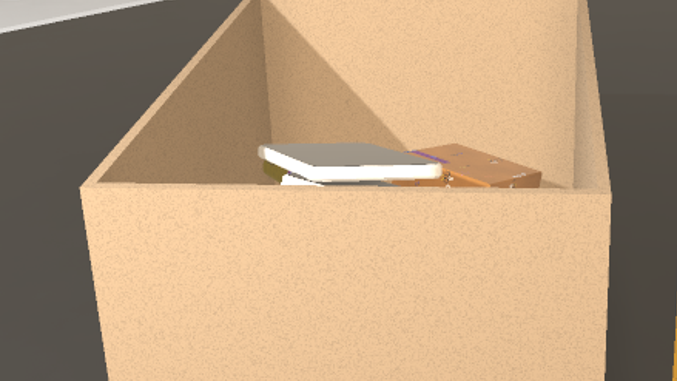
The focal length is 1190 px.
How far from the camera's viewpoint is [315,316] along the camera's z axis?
0.611 metres

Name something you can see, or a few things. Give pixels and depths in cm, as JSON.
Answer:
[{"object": "phone", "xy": [349, 162], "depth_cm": 67.0}]

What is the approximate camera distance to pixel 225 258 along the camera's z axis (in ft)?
1.984

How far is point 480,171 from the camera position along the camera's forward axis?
2.650 ft

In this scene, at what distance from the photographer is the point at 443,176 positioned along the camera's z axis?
799 millimetres

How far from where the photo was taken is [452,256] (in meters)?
0.585

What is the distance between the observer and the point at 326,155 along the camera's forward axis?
71.9 centimetres

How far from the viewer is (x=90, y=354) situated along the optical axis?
88.0 centimetres
